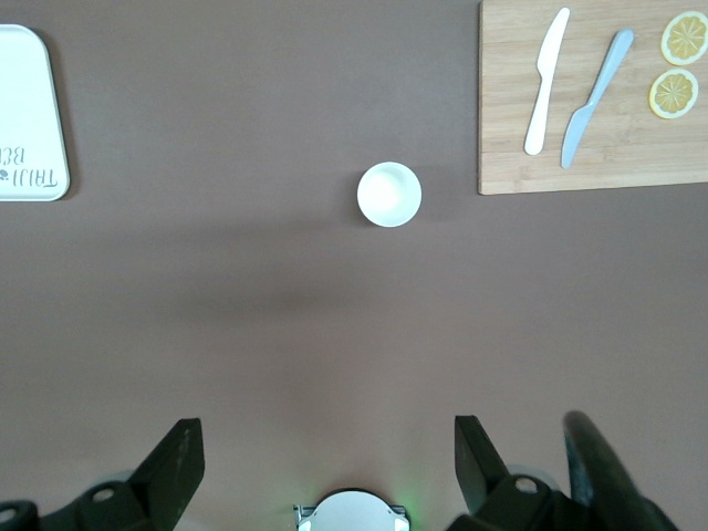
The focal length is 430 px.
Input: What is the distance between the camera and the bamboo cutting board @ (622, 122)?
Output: 21.5 in
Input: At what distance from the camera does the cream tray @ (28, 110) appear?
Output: 22.3 in
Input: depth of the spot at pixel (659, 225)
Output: 23.3 in
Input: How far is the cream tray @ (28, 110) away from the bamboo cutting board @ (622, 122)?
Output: 30.8 in
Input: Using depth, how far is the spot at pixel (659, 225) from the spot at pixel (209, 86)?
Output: 25.3 in
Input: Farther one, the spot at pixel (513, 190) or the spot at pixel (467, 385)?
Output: The spot at pixel (467, 385)
